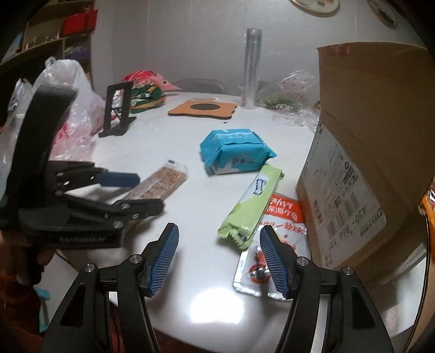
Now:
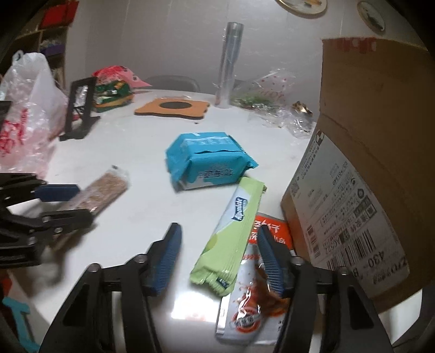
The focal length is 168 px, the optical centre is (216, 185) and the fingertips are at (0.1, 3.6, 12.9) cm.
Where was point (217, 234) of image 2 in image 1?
[241, 203]
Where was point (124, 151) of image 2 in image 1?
[162, 145]
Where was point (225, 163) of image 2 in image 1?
[248, 152]
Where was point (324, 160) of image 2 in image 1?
[324, 146]
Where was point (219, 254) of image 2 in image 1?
[241, 217]
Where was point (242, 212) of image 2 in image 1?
[261, 189]
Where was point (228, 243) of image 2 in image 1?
[248, 209]
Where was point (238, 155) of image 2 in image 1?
[259, 146]
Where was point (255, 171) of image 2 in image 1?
[275, 161]
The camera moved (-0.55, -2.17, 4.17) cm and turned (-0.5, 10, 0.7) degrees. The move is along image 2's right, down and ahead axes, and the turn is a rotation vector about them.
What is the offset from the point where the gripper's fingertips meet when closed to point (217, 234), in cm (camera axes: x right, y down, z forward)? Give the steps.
In image 1: (241, 203)
Lens distortion: small
Corrected for the turn = (241, 203) rotated by (0.5, -10, -0.7) degrees = (212, 201)
Disparity in y = 201 - 234 = -33 px
Pixels from centre = 201 - 185 = 16 px
Depth = (focal length * move down - pixels from centre * move ahead) / disparity = (168 * (-2.17) - 16 * 4.17) / (-33) = (-364.56 - 66.72) / (-33) = -431.28 / (-33) = 13.1 cm
Right of the camera: about 0.1 cm
Down from the camera: about 4.0 cm
From the fingertips = (right, down, depth) - fingertips = (0.1, 4.0, 13.1) - (0.1, 3.6, 12.9) = (0.0, 0.4, 0.2) cm
Between the fingers? yes
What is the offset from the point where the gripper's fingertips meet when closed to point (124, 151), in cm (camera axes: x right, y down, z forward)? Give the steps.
In image 1: (162, 145)
Lens distortion: too large to triangulate
Estimated depth: about 23.4 cm
Right of the camera: about -14.8 cm
Down from the camera: about -5.3 cm
From the fingertips = (right, down, depth) - fingertips = (-14.8, -5.3, 23.4) - (0.1, 3.6, 12.9) = (-14.9, -8.9, 10.5) cm
Between the fingers? no
